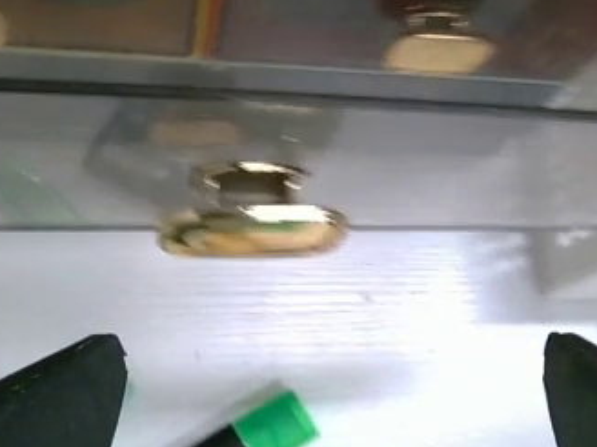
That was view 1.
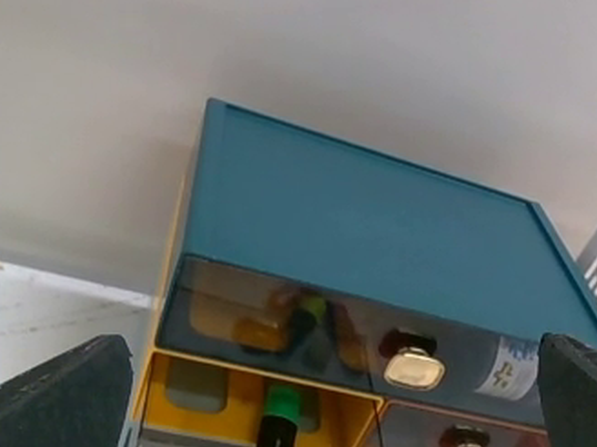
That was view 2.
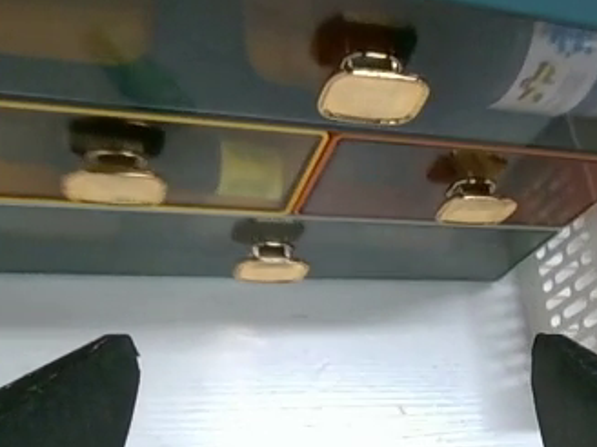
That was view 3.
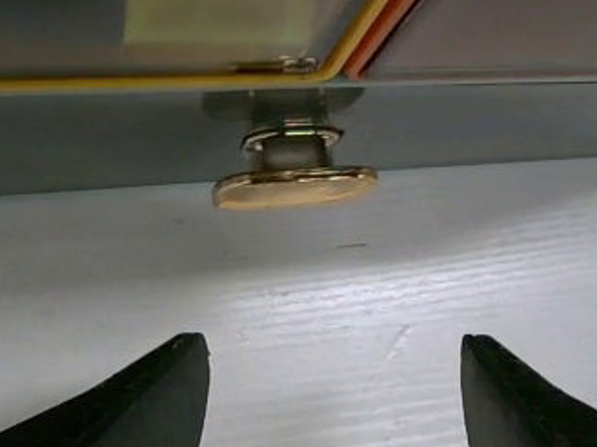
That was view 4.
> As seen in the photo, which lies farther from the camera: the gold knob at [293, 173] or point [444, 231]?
point [444, 231]
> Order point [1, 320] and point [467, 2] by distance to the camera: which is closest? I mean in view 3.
point [467, 2]
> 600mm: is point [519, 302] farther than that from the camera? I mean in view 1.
No.
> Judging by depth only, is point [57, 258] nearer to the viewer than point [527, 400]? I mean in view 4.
No.
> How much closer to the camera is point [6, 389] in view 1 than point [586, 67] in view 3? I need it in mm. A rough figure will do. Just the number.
158
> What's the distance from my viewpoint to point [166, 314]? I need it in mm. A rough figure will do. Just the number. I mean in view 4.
204
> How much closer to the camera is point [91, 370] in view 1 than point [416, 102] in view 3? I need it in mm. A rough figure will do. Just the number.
120
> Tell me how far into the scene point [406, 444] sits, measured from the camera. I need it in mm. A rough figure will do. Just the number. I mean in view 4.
211
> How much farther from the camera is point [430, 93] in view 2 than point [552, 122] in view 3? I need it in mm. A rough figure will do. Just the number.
372
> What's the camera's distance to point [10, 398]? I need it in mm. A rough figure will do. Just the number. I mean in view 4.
192
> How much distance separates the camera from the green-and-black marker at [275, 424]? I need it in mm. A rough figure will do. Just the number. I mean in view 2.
507
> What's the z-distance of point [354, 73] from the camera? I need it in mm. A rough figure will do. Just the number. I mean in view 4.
135
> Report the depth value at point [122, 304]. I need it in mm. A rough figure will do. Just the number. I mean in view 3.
397
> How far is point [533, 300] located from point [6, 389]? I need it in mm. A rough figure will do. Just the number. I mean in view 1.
316
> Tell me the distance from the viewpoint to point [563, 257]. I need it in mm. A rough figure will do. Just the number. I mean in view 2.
592
